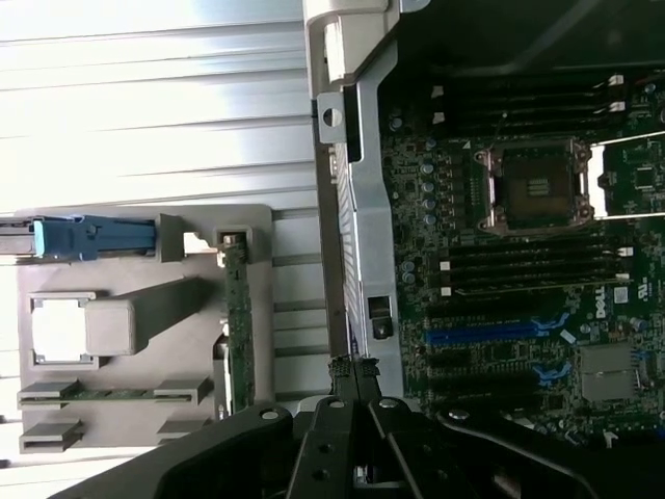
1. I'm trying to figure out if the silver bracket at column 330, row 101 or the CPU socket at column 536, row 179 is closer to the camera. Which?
The silver bracket
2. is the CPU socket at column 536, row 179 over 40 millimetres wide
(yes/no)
Yes
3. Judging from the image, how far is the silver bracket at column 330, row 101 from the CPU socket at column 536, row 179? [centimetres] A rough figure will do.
22 centimetres
